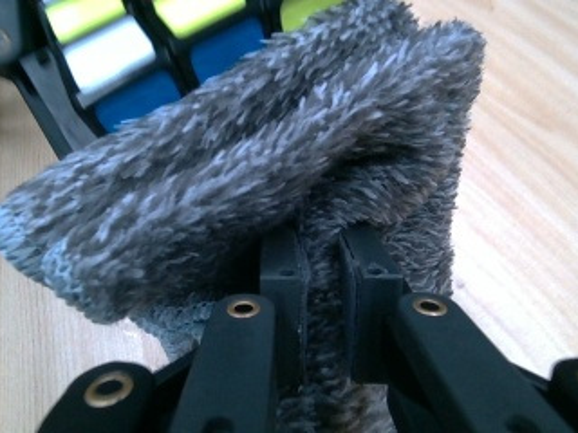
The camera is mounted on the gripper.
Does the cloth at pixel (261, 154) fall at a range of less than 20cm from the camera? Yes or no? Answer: yes
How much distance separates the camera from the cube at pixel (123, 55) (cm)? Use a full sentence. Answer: Relative to the camera, the cube at pixel (123, 55) sits at a depth of 9.6cm.
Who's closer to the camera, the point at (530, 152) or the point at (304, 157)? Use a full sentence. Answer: In the comparison between the point at (530, 152) and the point at (304, 157), the closer to the camera is the point at (304, 157).
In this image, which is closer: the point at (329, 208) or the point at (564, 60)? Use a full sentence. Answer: Of the point at (329, 208) and the point at (564, 60), the camera is closer to the point at (329, 208).
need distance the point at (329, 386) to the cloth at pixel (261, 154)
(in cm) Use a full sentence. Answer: The distance from the point at (329, 386) to the cloth at pixel (261, 154) is 5.3cm.
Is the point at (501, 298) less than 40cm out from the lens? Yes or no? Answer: yes
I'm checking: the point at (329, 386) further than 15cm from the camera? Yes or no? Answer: no
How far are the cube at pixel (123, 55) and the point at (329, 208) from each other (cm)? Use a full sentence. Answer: The actual distance between the cube at pixel (123, 55) and the point at (329, 208) is close to 6.3cm.
